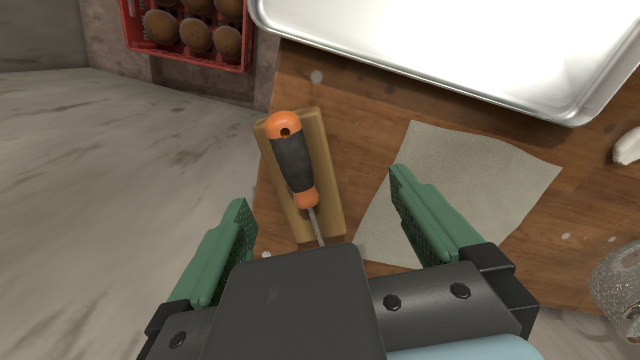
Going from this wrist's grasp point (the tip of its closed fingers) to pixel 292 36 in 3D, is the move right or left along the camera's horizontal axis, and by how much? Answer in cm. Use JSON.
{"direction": "left", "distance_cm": 2.3}

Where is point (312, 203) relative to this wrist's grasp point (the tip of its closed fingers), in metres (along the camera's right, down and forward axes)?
(-0.008, 0.012, 0.085)

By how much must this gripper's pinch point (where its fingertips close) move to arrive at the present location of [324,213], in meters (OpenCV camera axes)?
(0.006, 0.027, 0.120)

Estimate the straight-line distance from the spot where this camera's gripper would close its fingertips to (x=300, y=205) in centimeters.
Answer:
8.8

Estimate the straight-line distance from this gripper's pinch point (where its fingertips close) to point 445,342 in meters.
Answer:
0.112

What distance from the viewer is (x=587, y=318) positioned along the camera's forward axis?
450 mm

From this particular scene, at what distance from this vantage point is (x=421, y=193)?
0.114m

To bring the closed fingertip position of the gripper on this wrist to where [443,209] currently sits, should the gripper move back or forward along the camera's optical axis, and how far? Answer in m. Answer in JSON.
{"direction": "back", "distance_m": 0.056}

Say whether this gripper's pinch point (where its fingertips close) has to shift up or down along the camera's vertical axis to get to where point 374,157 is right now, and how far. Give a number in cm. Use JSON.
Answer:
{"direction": "up", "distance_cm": 4.0}

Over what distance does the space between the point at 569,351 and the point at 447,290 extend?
0.535 meters

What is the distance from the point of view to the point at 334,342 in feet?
0.119

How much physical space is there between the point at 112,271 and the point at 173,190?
0.188 m

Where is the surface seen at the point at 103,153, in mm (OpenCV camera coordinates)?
(-456, -56, 490)

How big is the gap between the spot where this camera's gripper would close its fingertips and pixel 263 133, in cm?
10.7

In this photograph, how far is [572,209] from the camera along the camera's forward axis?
0.331m

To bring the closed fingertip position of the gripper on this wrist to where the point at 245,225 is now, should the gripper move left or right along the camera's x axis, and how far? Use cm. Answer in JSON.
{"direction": "left", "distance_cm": 4.6}

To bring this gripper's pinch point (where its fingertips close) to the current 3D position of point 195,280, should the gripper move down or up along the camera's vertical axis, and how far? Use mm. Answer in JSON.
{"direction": "down", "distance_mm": 29}

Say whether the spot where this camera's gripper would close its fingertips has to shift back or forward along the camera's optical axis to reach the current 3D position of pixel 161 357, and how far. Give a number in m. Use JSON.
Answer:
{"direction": "back", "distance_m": 0.095}

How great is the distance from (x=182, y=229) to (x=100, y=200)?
0.145 m

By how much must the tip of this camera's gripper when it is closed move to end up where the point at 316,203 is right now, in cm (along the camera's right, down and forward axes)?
(-0.3, 1.2, 8.9)
